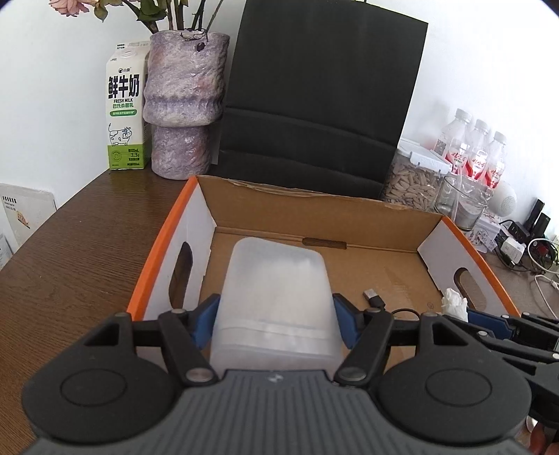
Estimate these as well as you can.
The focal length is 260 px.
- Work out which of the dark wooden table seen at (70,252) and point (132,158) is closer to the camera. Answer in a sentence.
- The dark wooden table seen at (70,252) is the nearer one.
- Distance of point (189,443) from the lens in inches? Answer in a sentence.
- The camera is 1.4 inches from point (189,443).
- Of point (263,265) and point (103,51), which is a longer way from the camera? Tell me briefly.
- Point (103,51), by depth.
